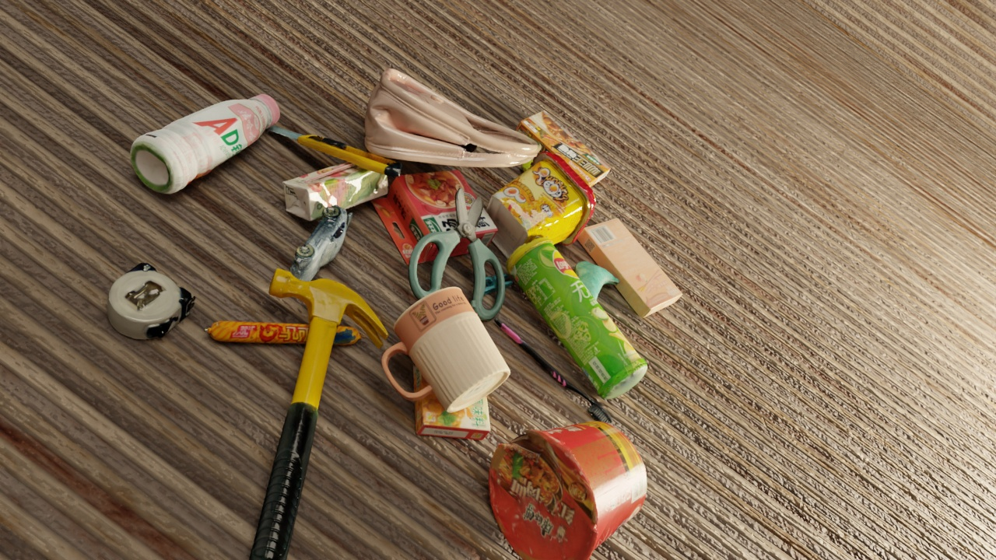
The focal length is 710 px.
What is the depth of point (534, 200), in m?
0.920
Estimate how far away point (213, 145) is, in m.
0.806
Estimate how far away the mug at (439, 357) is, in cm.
74.2
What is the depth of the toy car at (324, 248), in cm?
80.9
